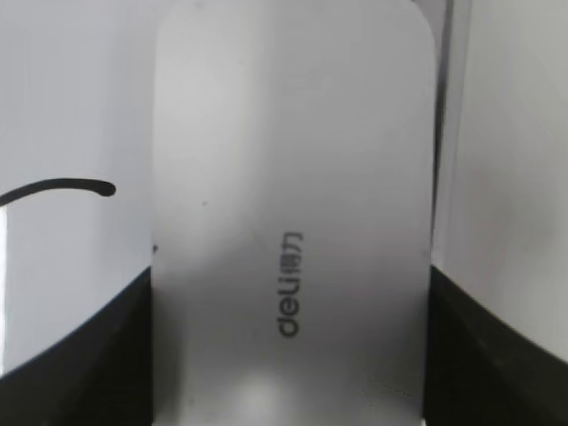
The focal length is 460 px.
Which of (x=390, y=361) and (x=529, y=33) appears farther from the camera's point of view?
(x=529, y=33)

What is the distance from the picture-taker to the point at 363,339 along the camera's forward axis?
0.316 ft

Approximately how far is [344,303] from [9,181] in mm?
129

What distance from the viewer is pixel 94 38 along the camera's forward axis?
0.16m

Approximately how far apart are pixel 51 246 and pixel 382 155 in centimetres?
12.4

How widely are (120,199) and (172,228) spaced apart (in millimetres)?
73

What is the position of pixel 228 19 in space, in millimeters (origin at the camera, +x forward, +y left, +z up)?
(90, 11, 38)

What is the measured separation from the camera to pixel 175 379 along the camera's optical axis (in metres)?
0.10

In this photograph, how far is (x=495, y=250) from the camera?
6.25 inches

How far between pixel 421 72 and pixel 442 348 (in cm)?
5.5

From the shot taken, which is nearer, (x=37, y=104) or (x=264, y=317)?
(x=264, y=317)

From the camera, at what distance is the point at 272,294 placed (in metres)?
0.10

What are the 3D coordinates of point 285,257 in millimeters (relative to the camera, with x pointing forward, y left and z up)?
(94, 0, -9)

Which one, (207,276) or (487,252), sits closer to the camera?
(207,276)

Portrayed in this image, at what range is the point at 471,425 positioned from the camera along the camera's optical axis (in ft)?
0.26

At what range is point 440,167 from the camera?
0.519ft

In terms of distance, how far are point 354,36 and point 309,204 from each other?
3.4 cm

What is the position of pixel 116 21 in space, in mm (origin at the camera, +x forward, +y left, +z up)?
(156, 56, 65)

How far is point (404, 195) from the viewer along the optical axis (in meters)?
0.09

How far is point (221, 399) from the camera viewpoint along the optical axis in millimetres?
97

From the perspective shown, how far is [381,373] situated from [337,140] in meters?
0.05
